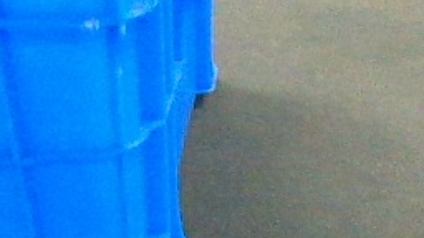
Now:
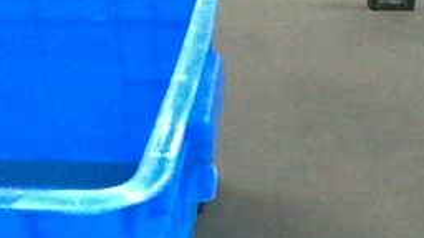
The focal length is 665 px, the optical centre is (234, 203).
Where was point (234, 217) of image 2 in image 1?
[235, 112]
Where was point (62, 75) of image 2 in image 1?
out of view
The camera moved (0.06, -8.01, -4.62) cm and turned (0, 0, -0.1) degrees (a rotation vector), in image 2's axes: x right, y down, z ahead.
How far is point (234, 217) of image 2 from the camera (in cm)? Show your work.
Match in image 1: (235, 112)
Lens distortion: small
Corrected for the turn = (235, 112) rotated by (0, 0, 0.1) degrees = (235, 112)
Parallax in y = 112 - 217 = -105 px
Pixels from centre = 112 - 203 = -91 px
Depth = (focal length · move down - pixels from centre · move ahead) / parallax = (665 · (-8.01) - (-91) · (-4.62)) / (-105) = (-5326.65 - 420.42) / (-105) = -5747.07 / (-105) = 54.7 cm
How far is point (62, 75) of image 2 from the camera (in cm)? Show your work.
Match in image 1: out of view, so can't triangulate
Estimated depth ≈ 54.6 cm
